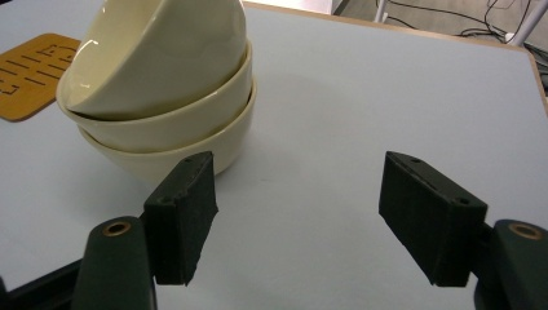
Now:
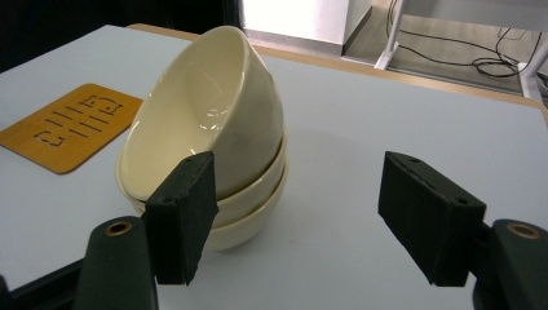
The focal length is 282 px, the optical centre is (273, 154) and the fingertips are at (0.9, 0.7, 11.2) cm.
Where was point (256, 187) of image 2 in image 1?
[212, 100]
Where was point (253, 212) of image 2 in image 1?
[215, 134]
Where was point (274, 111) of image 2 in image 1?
[235, 16]
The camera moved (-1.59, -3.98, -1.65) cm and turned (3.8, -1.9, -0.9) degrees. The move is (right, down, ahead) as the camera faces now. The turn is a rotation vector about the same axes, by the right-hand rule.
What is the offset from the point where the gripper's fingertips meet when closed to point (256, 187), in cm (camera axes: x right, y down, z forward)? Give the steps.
In image 1: (212, 100)
Lens distortion: small
Corrected for the turn = (212, 100) rotated by (-3.8, 1.9, 0.9) degrees = (223, 119)
Disparity in y = 119 - 187 = -68 px
Pixels from centre = 119 - 154 = -35 px
Depth = (focal length · move down - pixels from centre · move ahead) / disparity = (282 · (-3.98) - (-35) · (-1.65)) / (-68) = (-1122.36 - 57.75) / (-68) = -1180.11 / (-68) = 17.4 cm
Right of the camera = (x - centre x) · depth / focal length = (256 - 273) · 17.4 / 282 = -1.0 cm
Down from the camera = (y - centre y) · depth / focal length = (187 - 154) · 17.4 / 282 = 2.0 cm
Offset = (right, down, depth) - fingertips = (-1.0, 2.0, 17.4) - (0.9, 0.7, 11.2) = (-1.9, 1.3, 6.2) cm
Is that point where the fingertips would close? no
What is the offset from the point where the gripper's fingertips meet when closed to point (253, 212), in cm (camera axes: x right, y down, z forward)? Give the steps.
In image 1: (215, 134)
Lens distortion: small
Corrected for the turn = (215, 134) rotated by (-3.8, 1.9, 0.9) degrees = (225, 152)
Disparity in y = 152 - 212 = -60 px
Pixels from centre = 152 - 154 = -2 px
Depth = (focal length · move down - pixels from centre · move ahead) / disparity = (282 · (-3.98) - (-2) · (-1.65)) / (-60) = (-1122.36 - 3.3) / (-60) = -1125.66 / (-60) = 18.8 cm
Right of the camera = (x - centre x) · depth / focal length = (253 - 273) · 18.8 / 282 = -1.3 cm
Down from the camera = (y - centre y) · depth / focal length = (212 - 154) · 18.8 / 282 = 3.9 cm
Offset = (right, down, depth) - fingertips = (-1.3, 3.9, 18.8) - (0.9, 0.7, 11.2) = (-2.2, 3.2, 7.6) cm
Is that point where the fingertips would close? no
